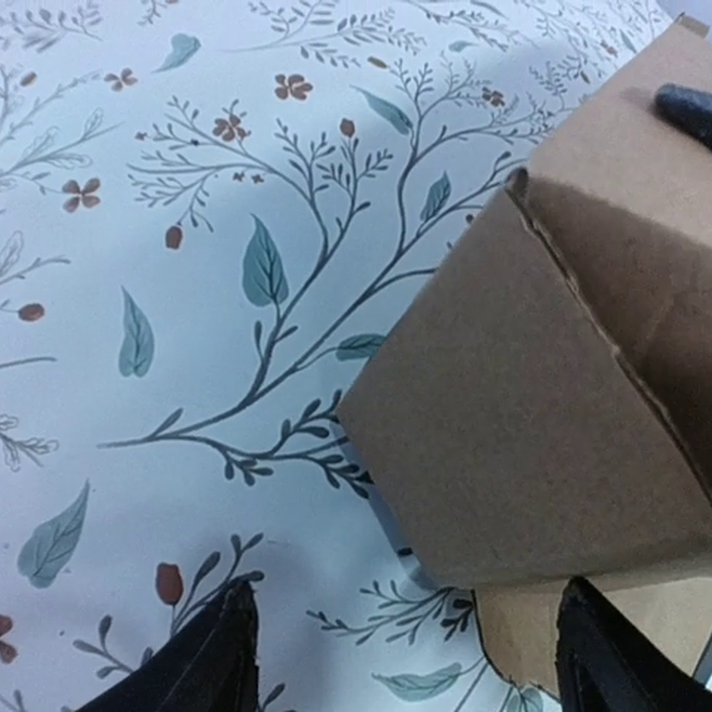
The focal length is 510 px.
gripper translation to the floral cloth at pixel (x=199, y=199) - left: 6.8 cm, up: 6.8 cm, forward: 9.4 cm
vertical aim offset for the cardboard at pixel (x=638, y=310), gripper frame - up: 6.5 cm
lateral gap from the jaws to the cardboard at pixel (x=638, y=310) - right: 3.0 cm
